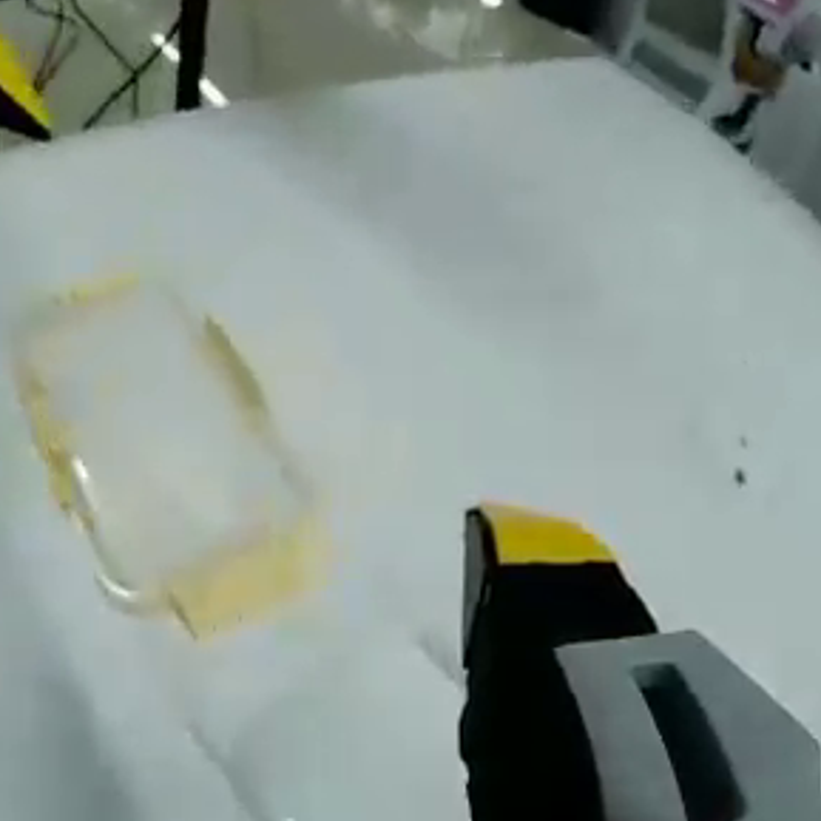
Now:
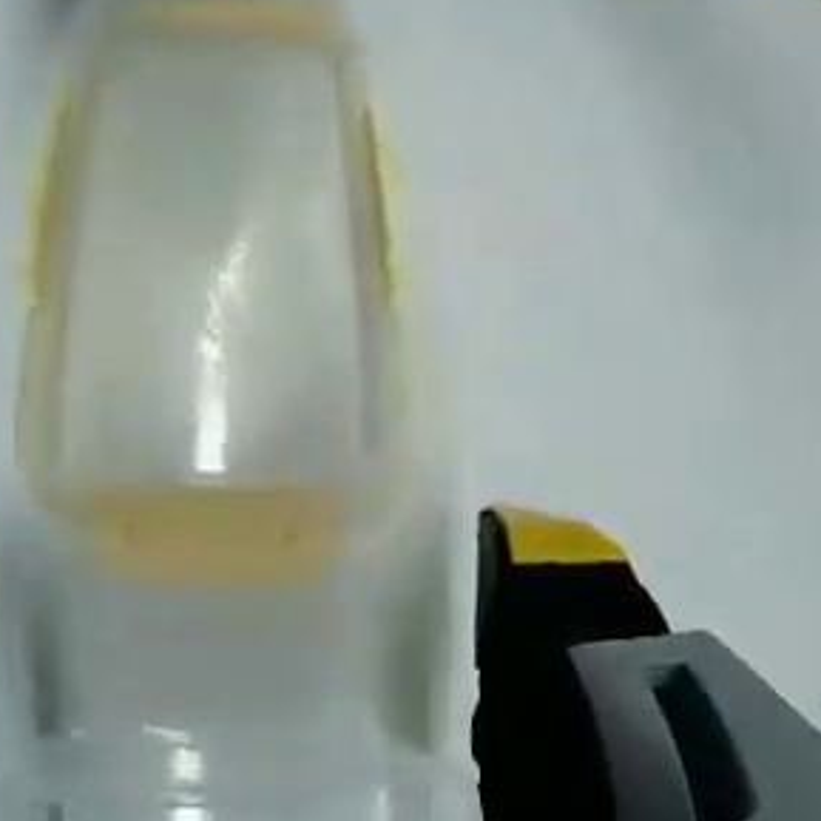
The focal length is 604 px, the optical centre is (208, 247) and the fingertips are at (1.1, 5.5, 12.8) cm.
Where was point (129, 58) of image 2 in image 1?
[43, 344]
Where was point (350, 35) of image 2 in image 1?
[173, 275]
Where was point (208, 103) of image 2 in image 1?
[110, 357]
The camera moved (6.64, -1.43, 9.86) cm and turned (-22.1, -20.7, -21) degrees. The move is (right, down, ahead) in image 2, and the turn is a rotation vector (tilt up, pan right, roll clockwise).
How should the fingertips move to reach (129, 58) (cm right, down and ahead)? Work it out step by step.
Same point in image 1: (43, 344)
Lens distortion: small
Corrected for the turn = (43, 344) rotated by (22.1, 20.7, 21) degrees = (282, 86)
Disparity in x = 282 - 129 = 153 px
Pixels from centre = 282 - 208 = 74 px
Depth = (focal length * move right - pixels from centre * move ahead) / disparity = (604 * 6.64 - 74 * 9.86) / 153 = (4010.56 - 729.64) / 153 = 3280.92 / 153 = 21.4 cm
Right of the camera ~ -2.9 cm
Down from the camera ~ -7.0 cm
Offset = (right, down, depth) - fingertips = (-2.9, -7.0, 21.4) - (1.1, 5.5, 12.8) = (-4.0, -12.5, 8.6) cm
Between the fingers? no
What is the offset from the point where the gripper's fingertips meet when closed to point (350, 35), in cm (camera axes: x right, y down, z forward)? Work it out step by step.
Same point in image 1: (173, 275)
Lens distortion: too large to triangulate
Depth by eye ~ 22.9 cm
Right of the camera ~ 5.7 cm
Down from the camera ~ -8.6 cm
Offset = (right, down, depth) - fingertips = (5.7, -8.6, 22.9) - (1.1, 5.5, 12.8) = (4.6, -14.1, 10.1) cm
Between the fingers? no
